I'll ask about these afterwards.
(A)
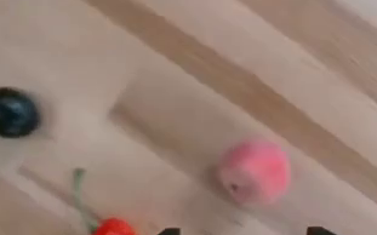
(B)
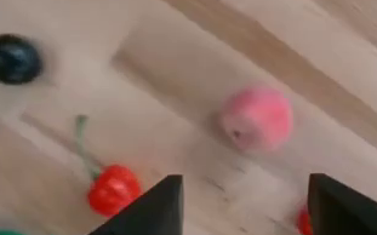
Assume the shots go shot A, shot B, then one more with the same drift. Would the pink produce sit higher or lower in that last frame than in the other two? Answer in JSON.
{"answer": "higher"}
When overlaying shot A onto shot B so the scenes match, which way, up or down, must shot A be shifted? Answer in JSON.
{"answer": "up"}
